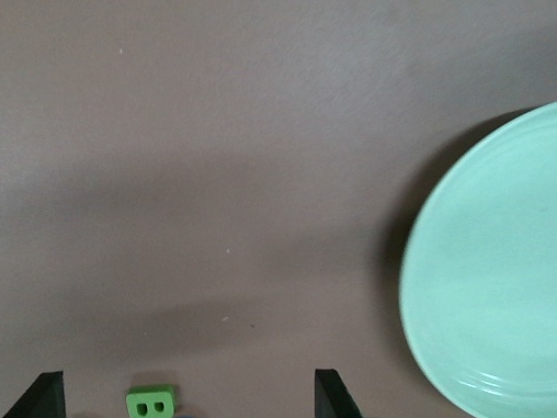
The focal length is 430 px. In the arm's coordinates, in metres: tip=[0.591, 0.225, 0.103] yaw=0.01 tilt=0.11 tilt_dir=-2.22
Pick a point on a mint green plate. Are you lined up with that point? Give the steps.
Mint green plate: at (484, 262)
Where the gripper would land: (209, 283)
Error right in the image: about 0.167 m
Error up in the image: about 0.015 m
Image right, in the arm's axes = (cos(yaw), sin(yaw)) = (cos(0.01), sin(0.01)) = (1.000, 0.010)
Image up, in the arm's axes = (-sin(yaw), cos(yaw)) = (-0.010, 1.000)
Move = error right * image right + error up * image up = 0.167 * (1.000, 0.010) + 0.015 * (-0.010, 1.000) = (0.167, 0.017) m
New position = tip + move = (0.591, 0.225) + (0.167, 0.017) = (0.758, 0.242) m
Length of the move = sqrt(0.167^2 + 0.017^2) = 0.168 m
Lined up (within 0.02 m)? 0.168 >= 0.02, so no
